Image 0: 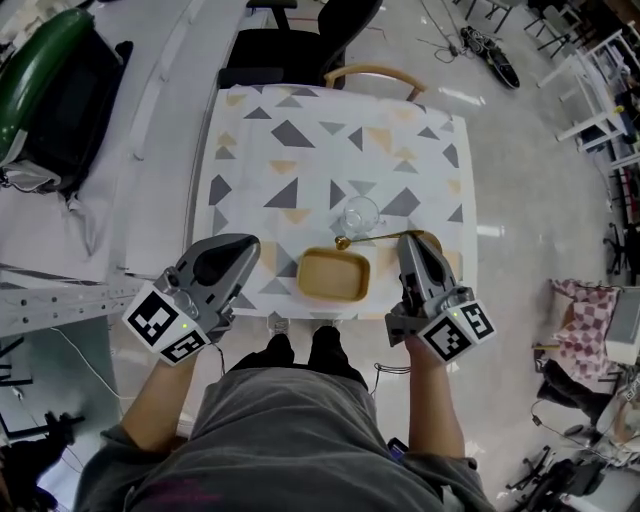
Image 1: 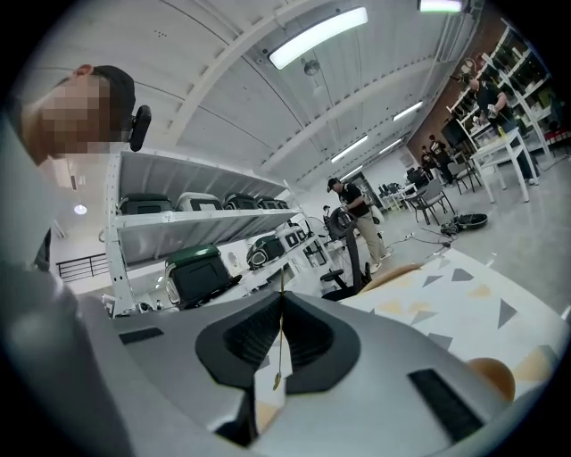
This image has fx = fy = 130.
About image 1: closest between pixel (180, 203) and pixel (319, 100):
Pixel (180, 203).
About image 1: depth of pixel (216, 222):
0.83m.
